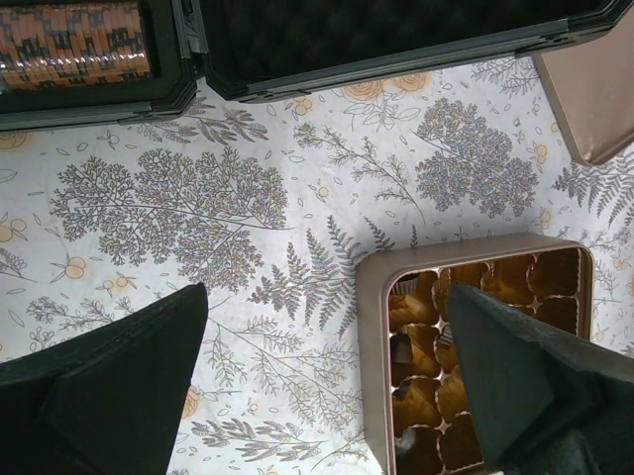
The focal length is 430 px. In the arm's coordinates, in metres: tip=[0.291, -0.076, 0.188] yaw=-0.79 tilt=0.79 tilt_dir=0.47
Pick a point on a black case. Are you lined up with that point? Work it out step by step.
Black case: at (191, 51)
Where the gripper would land if lowered straight down: (261, 236)
Gap right in the image ≈ -0.045 m
Gap up in the image ≈ 0.115 m
Image right, in the arm's axes = (cos(yaw), sin(yaw)) = (cos(-0.79), sin(-0.79)) = (0.704, -0.710)
Image up, in the arm's axes = (-sin(yaw), cos(yaw)) = (0.710, 0.704)
Move = gap right × image right + gap up × image up = -0.045 × (0.704, -0.710) + 0.115 × (0.710, 0.704) = (0.050, 0.113) m
Goal = tip + move = (0.291, -0.076) + (0.050, 0.113) = (0.341, 0.037) m
Distance to move = √(0.050² + 0.113²) = 0.124 m
Lined up (within 0.02 m)? 0.124 ≥ 0.02, so no
